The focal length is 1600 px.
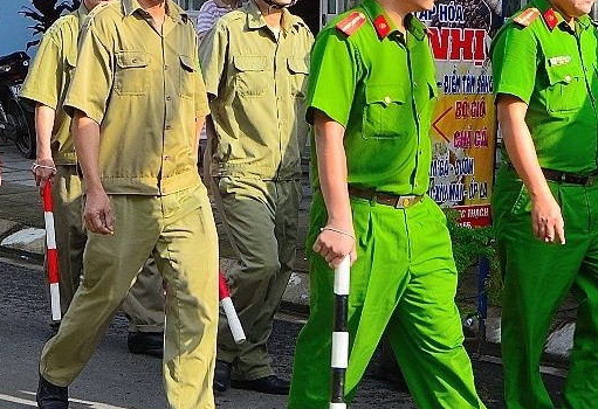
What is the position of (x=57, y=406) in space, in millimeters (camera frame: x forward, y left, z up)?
(6390, 956, -800)

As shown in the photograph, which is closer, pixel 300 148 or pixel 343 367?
pixel 343 367

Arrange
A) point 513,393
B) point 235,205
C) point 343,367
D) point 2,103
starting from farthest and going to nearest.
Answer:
point 2,103, point 235,205, point 513,393, point 343,367

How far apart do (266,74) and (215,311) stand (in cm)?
136

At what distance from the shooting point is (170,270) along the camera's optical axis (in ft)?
20.0

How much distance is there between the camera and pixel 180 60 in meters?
6.23

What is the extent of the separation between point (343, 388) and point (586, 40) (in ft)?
5.75

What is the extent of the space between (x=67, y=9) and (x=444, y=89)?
9215mm

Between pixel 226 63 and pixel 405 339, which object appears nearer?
pixel 405 339

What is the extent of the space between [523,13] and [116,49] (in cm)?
156

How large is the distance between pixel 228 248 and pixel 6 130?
6224 mm

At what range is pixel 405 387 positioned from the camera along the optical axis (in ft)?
23.2

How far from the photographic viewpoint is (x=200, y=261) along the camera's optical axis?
612 centimetres

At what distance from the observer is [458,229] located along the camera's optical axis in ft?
23.3

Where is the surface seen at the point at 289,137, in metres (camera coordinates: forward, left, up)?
(7.11, 0.04, 0.30)

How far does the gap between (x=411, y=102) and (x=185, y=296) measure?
1.31m

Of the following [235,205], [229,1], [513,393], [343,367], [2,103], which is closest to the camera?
[343,367]

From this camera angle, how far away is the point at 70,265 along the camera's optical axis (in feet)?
24.9

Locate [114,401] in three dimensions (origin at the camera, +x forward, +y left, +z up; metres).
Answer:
(6.77, 0.78, -0.83)

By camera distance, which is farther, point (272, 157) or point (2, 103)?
point (2, 103)

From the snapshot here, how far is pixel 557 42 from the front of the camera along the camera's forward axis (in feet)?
18.9

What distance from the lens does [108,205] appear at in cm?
593

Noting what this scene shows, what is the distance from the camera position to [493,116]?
25.6 feet
